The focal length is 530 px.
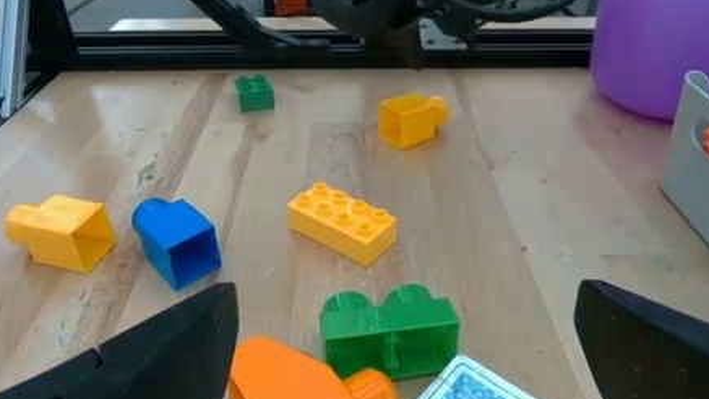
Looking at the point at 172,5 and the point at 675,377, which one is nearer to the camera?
the point at 675,377

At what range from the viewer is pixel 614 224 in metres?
0.351

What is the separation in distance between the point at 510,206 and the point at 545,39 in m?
0.312

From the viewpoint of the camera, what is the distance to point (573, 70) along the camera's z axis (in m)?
0.568

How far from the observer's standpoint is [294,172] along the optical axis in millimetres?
402

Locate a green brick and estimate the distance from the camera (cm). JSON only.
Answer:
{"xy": [390, 331], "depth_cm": 23.6}

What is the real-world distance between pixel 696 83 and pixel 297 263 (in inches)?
11.26

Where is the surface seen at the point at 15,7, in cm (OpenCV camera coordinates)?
(-32.1, -18.2, 49.7)

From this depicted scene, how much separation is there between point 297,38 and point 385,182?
0.265m

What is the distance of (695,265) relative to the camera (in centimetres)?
31.7

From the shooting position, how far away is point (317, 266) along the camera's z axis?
0.316m

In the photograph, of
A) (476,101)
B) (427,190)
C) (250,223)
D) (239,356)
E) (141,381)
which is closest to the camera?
(141,381)

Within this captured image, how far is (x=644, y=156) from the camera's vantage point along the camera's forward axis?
42.2 cm

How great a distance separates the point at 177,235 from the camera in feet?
0.952

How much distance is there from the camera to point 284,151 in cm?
42.9

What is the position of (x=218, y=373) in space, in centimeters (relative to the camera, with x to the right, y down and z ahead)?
(-2.4, 3.1, 9.3)

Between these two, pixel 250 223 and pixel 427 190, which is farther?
pixel 427 190

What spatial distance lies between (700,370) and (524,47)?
0.550 meters
